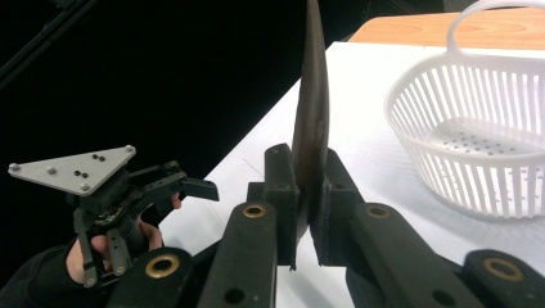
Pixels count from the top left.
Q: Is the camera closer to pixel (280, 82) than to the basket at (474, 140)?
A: no
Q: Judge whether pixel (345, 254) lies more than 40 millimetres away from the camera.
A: yes
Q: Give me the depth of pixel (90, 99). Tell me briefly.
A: The range from the camera to pixel (90, 99) is 90.7 centimetres.
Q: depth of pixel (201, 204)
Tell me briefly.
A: Pixel (201, 204) appears at a camera distance of 49.0 centimetres.
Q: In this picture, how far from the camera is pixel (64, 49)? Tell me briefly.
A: The camera sees pixel (64, 49) at a depth of 83.0 centimetres.
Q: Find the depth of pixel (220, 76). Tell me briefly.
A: Relative to the camera, pixel (220, 76) sits at a depth of 108.6 centimetres.
